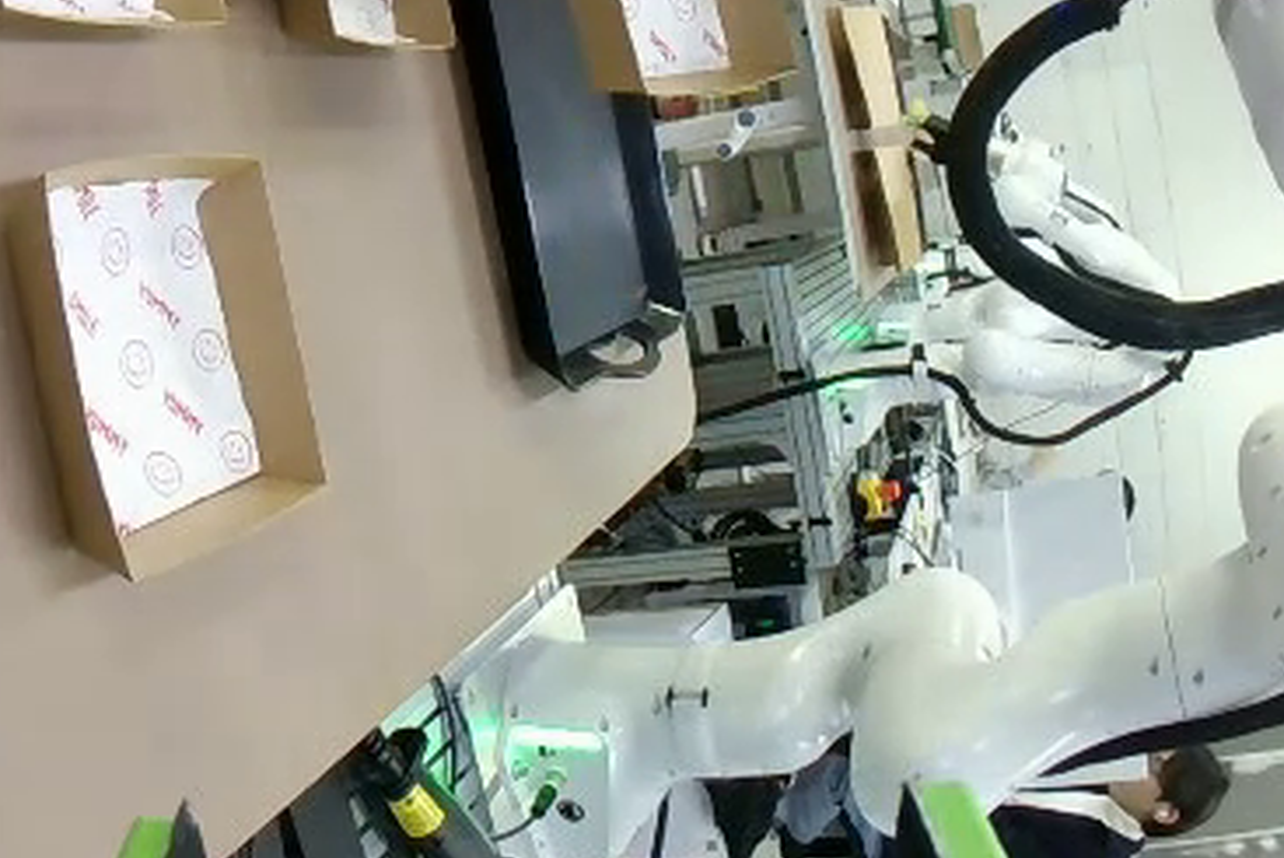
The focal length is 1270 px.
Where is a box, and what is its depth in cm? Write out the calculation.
Position in the image: (232, 211)
Edge pixels: (126, 160), (206, 551)
Size in pixels = √((206 − 126)² + (551 − 160)²) = 399 px
True size ≈ 15.7 cm
Distance from the camera = focal length × true size / size in pixels = 1270 × 15.7 / 399 = 50.0 cm
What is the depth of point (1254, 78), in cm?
49.0
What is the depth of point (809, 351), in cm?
248.5
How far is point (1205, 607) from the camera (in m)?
0.756
